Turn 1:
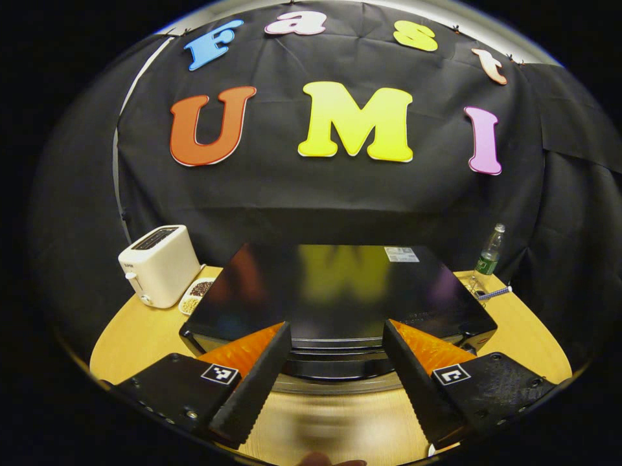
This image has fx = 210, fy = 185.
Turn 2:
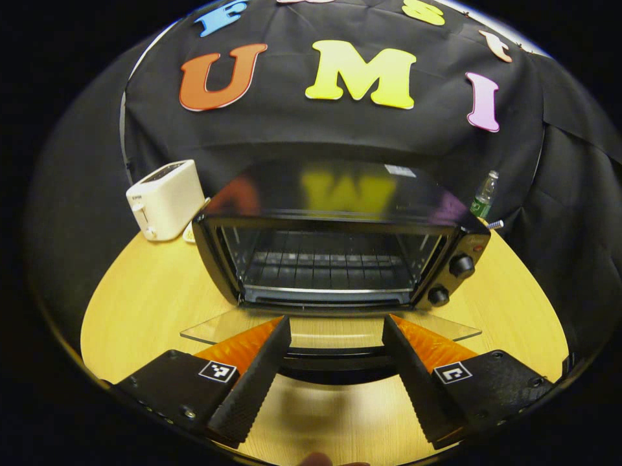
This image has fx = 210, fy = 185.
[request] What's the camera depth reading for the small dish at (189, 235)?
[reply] 42.1cm from the camera.
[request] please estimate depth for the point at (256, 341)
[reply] The camera is 10.9cm from the point at (256, 341).
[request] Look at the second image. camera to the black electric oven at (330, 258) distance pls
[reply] Looks like 30.7cm.
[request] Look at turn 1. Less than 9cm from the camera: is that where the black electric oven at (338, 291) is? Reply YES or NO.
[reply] NO
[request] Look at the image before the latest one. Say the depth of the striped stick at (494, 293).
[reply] Approximately 25.3cm.
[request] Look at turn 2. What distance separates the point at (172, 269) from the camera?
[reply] 34.3cm.
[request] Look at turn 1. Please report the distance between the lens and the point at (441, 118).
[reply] Approximately 44.0cm.
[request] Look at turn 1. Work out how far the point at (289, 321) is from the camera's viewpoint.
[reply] 16.4cm or so.
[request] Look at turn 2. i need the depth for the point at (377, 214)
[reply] Somewhere near 17.4cm.
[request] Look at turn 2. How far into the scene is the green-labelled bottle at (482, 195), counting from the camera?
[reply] Approximately 39.5cm.
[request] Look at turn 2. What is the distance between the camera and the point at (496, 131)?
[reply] The camera is 42.1cm from the point at (496, 131).
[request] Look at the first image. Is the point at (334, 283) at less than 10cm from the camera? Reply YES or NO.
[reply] NO
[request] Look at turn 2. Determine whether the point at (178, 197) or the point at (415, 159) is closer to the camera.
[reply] Going with the point at (178, 197).
